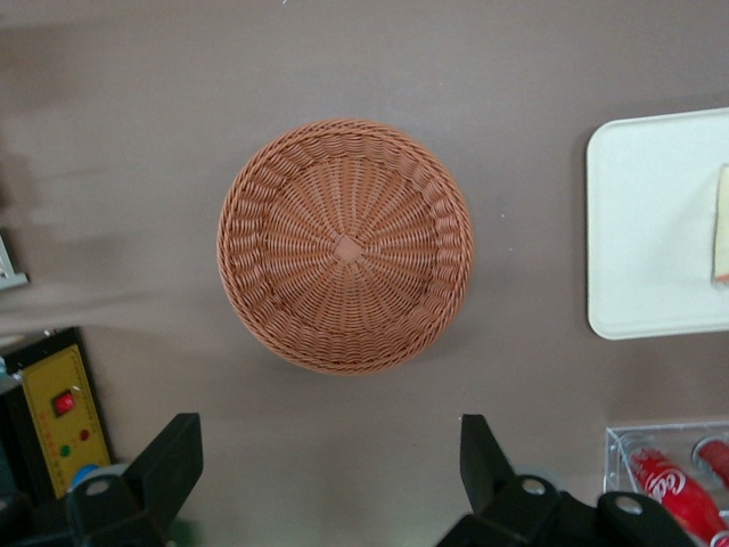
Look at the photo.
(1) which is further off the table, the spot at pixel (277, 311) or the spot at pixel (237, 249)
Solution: It's the spot at pixel (237, 249).
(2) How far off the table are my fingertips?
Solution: The tips are 40.3 centimetres up.
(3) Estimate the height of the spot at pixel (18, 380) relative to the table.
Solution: Its height is 11.3 centimetres.
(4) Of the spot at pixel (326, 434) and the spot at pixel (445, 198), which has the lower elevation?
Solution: The spot at pixel (326, 434) is lower.
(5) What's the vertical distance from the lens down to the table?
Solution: The camera is at 55.2 centimetres.
